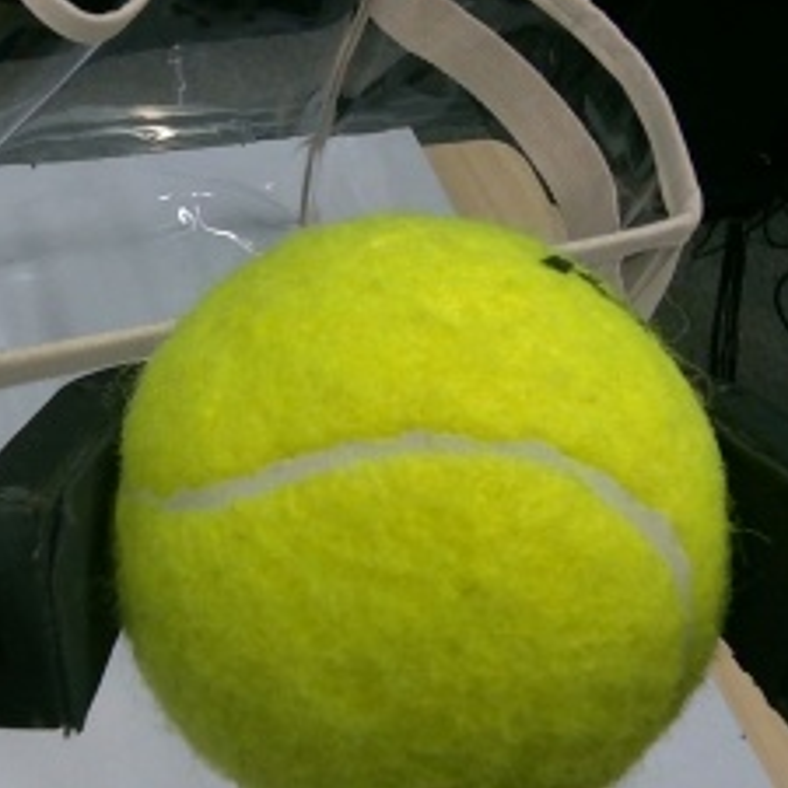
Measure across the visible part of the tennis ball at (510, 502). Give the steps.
Physical size ≈ 5.7 cm
Endpoints: (120, 502), (723, 502)
Size in the image = 723 - 120 = 603 px
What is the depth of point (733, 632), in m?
0.082
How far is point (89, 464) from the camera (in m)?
0.075
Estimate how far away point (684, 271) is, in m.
1.480
